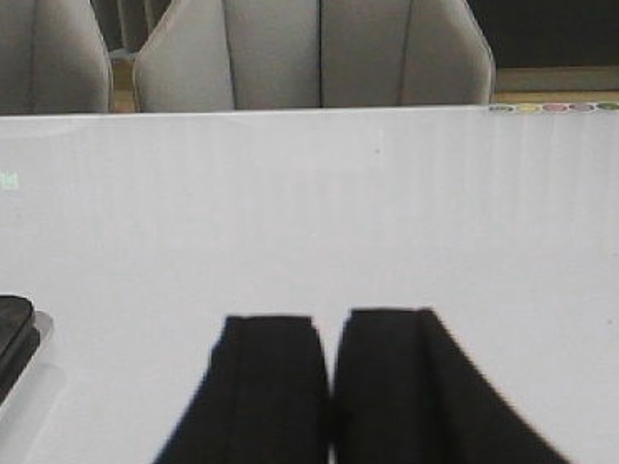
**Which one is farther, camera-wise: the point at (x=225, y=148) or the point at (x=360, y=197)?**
The more distant is the point at (x=225, y=148).

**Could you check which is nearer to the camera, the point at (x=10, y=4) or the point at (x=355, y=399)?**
the point at (x=355, y=399)

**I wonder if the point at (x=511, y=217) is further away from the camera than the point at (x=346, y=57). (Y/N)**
N

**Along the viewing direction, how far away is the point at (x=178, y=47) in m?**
Estimated at 1.086 m.

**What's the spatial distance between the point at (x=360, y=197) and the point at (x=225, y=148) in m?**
Somewhere around 0.172 m.

